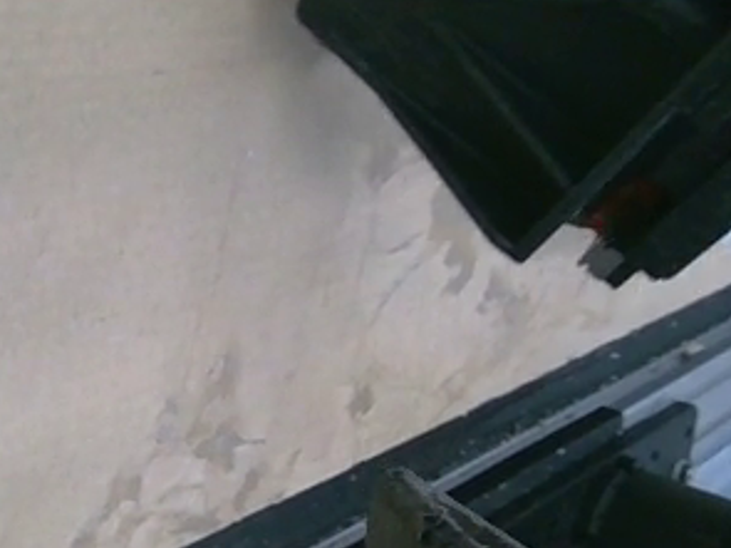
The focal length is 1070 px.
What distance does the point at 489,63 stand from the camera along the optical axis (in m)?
0.24

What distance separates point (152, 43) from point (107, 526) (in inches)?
5.07

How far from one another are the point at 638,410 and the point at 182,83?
361mm

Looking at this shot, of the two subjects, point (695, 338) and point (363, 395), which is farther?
point (695, 338)

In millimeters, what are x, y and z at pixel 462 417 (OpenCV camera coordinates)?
(35, 56, 426)

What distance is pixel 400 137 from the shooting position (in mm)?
349

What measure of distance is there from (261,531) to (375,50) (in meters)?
0.16

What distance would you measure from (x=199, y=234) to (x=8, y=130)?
0.07 metres

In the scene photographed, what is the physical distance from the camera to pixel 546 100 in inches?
9.20

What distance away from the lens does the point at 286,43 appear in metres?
0.30

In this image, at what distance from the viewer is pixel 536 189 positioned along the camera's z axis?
0.24 meters

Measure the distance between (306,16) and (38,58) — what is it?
0.07 m

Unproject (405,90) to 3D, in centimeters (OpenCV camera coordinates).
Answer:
(0.8, -4.2, 25.2)

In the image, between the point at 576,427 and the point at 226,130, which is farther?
the point at 576,427

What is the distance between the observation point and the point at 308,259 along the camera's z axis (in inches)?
12.79

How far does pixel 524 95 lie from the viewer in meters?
0.24

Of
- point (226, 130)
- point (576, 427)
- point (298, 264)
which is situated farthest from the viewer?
point (576, 427)

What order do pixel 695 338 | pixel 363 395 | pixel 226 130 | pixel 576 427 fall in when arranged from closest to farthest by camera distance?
pixel 226 130 < pixel 363 395 < pixel 576 427 < pixel 695 338

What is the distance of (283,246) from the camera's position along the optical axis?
1.033ft

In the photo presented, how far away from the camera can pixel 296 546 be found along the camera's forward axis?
356mm

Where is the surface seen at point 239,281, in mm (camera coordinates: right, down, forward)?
(-37, 2, 302)

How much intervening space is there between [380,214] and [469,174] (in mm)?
104
